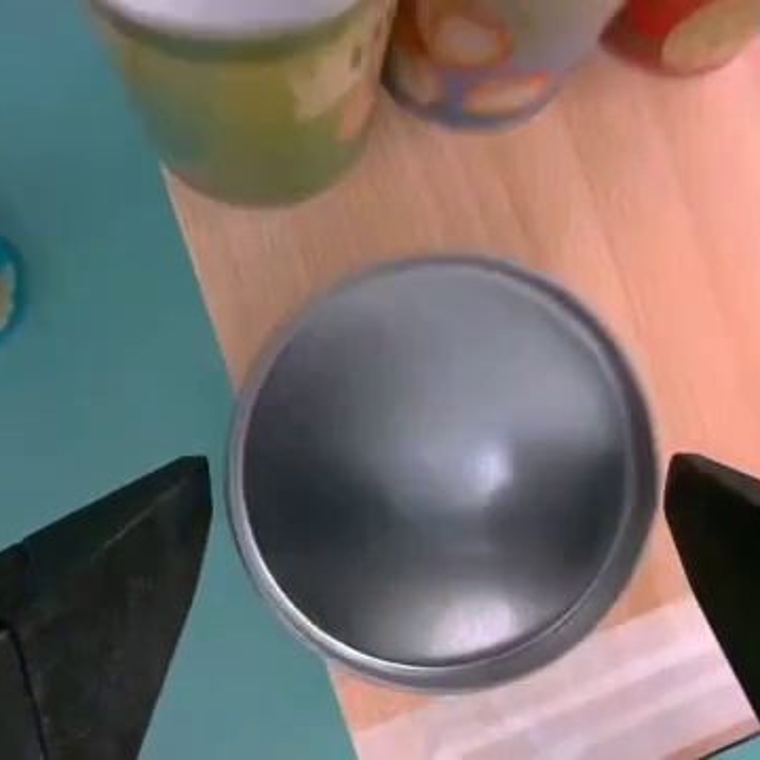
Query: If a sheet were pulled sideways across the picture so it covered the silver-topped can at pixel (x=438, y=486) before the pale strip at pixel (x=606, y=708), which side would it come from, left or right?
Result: Left.
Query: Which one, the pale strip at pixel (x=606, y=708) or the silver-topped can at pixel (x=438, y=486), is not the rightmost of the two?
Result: The silver-topped can.
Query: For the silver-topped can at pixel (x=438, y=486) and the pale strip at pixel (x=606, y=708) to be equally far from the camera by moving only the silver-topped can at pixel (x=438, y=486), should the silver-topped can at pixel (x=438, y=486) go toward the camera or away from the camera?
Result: Away from the camera.
